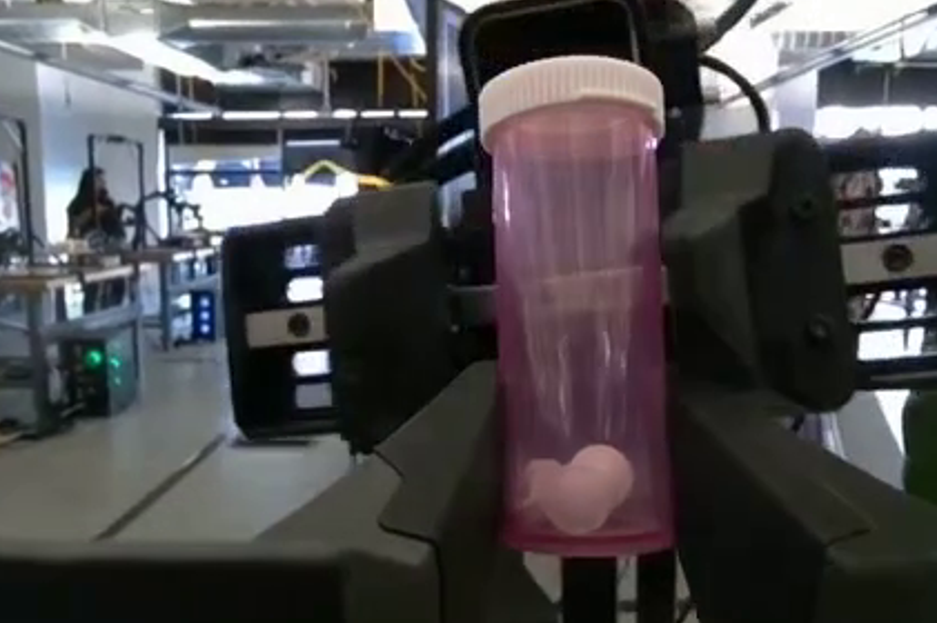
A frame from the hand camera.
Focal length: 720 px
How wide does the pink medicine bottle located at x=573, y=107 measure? 2.2 centimeters
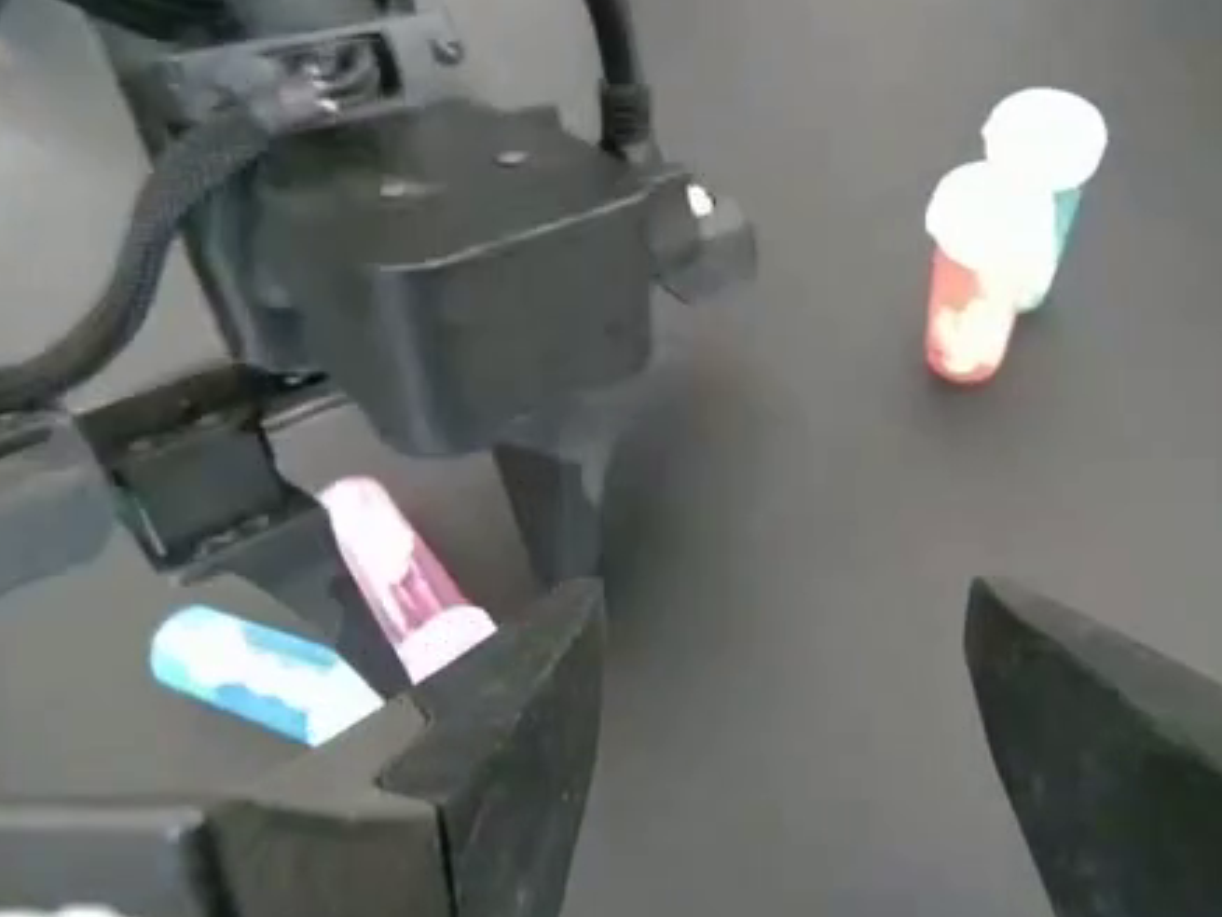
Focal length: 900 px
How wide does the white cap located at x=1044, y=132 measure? 2.7 centimeters
